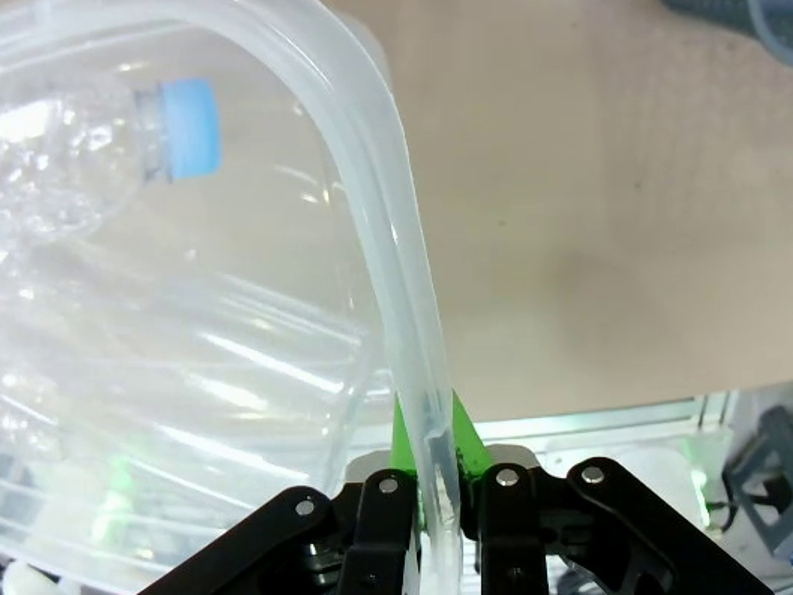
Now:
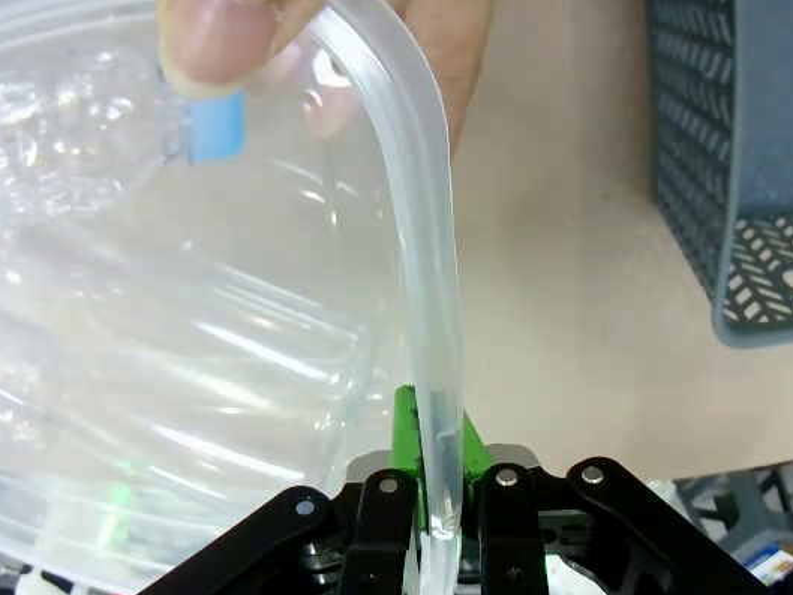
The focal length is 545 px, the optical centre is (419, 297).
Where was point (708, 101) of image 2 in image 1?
out of view
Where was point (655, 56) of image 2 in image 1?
out of view
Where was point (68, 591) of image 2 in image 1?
[56, 583]
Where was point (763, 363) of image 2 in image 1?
out of view
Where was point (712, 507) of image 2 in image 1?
[763, 492]
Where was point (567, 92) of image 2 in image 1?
out of view
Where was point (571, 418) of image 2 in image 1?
[608, 298]
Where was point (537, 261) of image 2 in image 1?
[539, 75]
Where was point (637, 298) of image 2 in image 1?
[666, 123]
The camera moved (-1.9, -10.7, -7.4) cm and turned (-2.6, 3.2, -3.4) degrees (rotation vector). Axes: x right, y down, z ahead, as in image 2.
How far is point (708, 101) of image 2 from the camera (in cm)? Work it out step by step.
Same point in image 1: out of view, so can't triangulate
Depth by eye: about 20.6 cm
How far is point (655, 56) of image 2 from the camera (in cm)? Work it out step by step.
Same point in image 1: out of view, so can't triangulate
Depth by eye: about 26.4 cm
